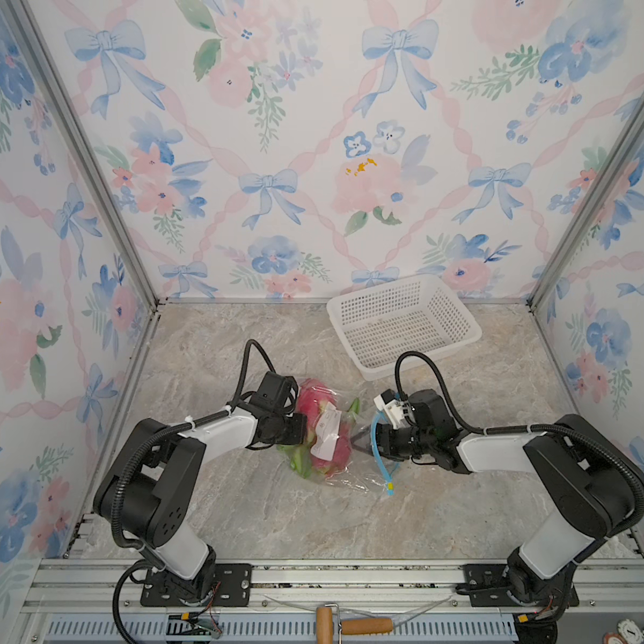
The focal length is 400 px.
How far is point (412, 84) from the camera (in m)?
0.816
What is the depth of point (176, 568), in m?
0.592
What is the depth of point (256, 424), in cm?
66.6
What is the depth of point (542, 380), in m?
1.051
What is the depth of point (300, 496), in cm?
86.5
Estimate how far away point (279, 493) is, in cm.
86.9
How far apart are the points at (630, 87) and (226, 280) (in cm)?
104.2
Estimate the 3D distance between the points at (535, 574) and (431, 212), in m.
0.814
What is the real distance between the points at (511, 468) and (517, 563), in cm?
20.3
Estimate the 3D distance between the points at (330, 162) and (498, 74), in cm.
37.7
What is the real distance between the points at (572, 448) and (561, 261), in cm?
74.5
